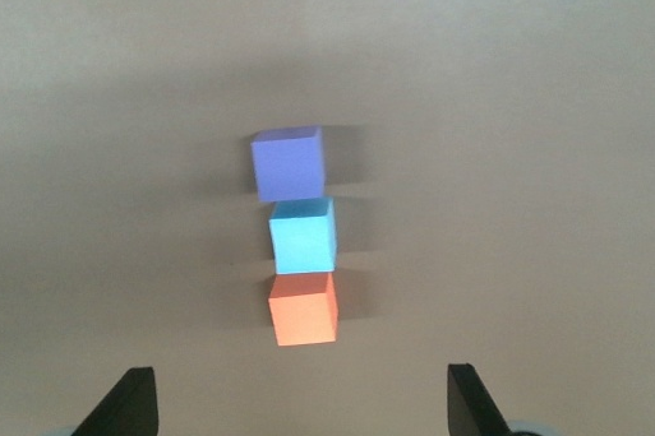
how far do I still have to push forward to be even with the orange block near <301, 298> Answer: ~34.7 centimeters.
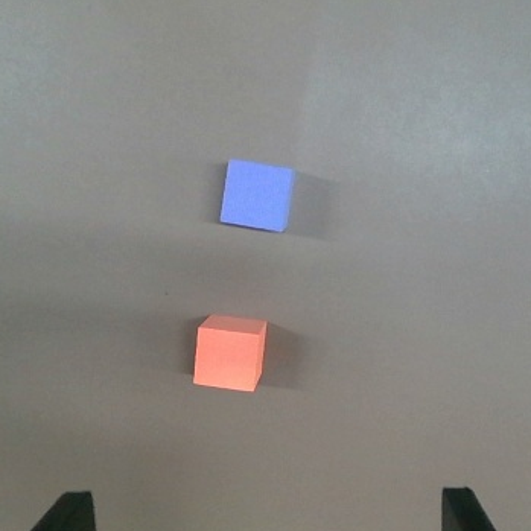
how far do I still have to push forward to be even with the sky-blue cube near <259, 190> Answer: ~41.2 centimeters.
